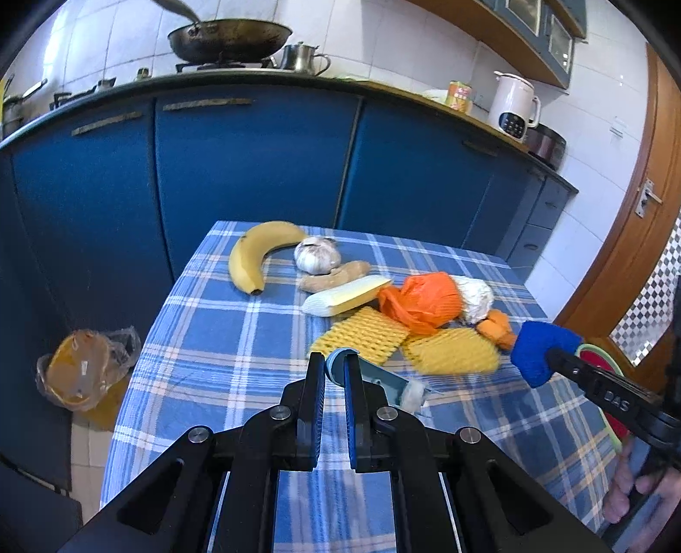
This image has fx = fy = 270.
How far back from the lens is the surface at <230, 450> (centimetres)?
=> 6 centimetres
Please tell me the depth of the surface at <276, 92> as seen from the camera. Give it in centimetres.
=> 37 centimetres
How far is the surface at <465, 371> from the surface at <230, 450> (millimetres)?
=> 200 millimetres
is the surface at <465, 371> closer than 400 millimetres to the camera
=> yes
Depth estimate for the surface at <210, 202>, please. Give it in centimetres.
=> 46 centimetres
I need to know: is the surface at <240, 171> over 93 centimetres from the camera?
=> no
